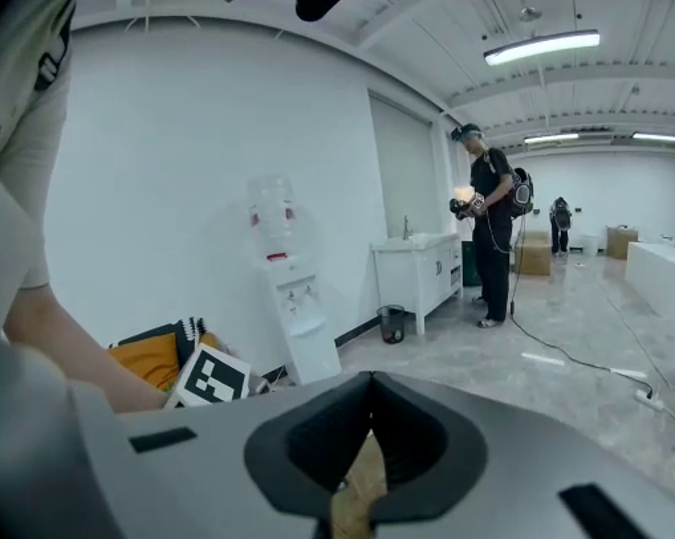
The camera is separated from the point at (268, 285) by 44 inches.
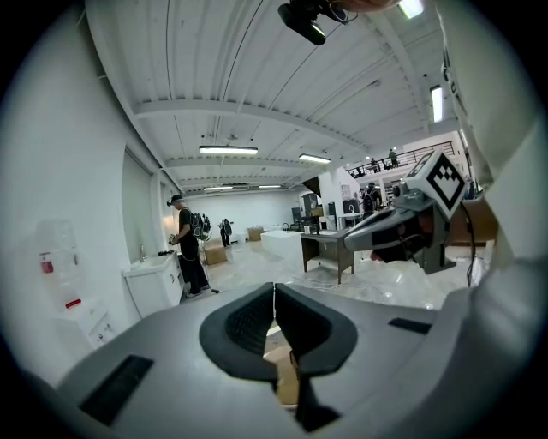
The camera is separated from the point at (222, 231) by 210 inches.
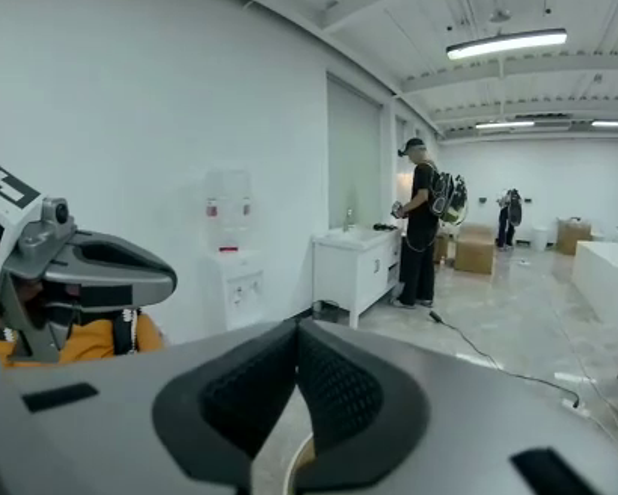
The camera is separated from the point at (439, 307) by 97 inches.
